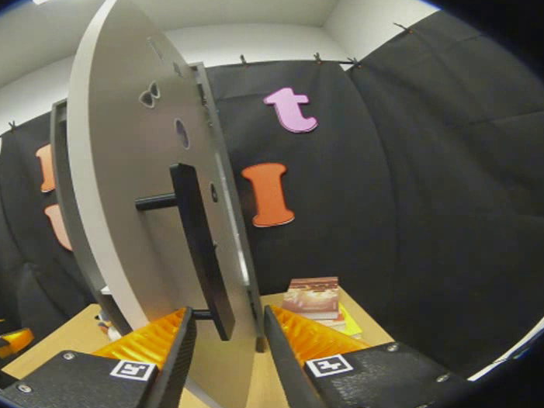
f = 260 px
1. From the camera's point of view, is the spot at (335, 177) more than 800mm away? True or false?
True.
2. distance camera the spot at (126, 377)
Roughly 49mm.
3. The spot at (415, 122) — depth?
Roughly 836mm.
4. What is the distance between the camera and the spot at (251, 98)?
Roughly 953mm.
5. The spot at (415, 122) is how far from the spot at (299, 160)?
Roughly 536mm.
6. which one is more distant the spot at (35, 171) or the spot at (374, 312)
The spot at (374, 312).
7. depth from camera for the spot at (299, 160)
Roughly 980mm.
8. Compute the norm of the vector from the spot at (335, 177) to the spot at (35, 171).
Roughly 1273mm.
